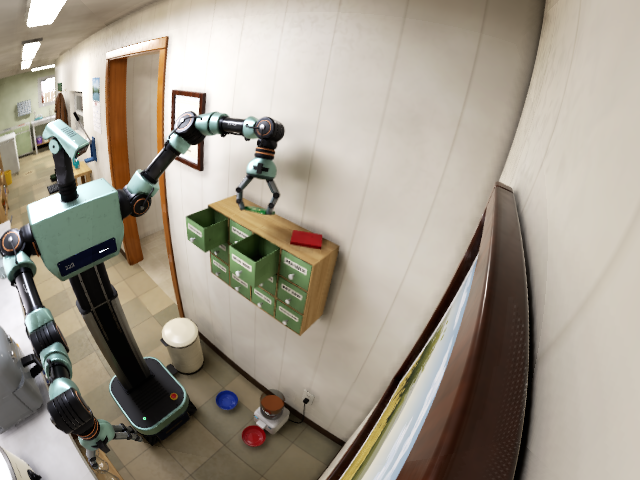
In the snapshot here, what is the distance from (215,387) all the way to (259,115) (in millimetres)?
1746

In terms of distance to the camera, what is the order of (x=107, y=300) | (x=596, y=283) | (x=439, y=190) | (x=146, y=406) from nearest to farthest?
1. (x=596, y=283)
2. (x=439, y=190)
3. (x=107, y=300)
4. (x=146, y=406)

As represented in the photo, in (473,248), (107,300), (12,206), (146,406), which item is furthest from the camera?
(12,206)

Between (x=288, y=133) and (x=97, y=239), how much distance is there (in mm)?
728

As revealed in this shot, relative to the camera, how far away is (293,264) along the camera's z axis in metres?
0.896

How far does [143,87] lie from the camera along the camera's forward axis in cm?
220.2

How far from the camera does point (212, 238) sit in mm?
977

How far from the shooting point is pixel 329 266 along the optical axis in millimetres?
962

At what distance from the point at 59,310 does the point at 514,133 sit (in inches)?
127.52

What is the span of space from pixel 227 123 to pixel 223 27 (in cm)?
48.0

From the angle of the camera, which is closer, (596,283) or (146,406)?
(596,283)

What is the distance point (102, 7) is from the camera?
0.916m

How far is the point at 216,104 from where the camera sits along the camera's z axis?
3.427 ft

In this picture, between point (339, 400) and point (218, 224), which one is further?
point (339, 400)

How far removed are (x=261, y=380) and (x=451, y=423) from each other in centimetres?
193.4

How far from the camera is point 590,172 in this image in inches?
3.67

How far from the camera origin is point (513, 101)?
515 millimetres

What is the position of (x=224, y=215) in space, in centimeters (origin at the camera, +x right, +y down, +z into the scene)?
(-36.1, -9.3, 105.3)

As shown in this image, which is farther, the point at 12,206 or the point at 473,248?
the point at 12,206

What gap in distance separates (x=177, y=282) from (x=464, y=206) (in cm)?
188.2

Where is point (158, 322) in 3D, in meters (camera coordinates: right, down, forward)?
(-1.343, 0.686, 2.090)

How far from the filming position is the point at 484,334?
95 millimetres

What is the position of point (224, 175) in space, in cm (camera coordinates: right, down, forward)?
(-40.6, -27.4, 116.8)
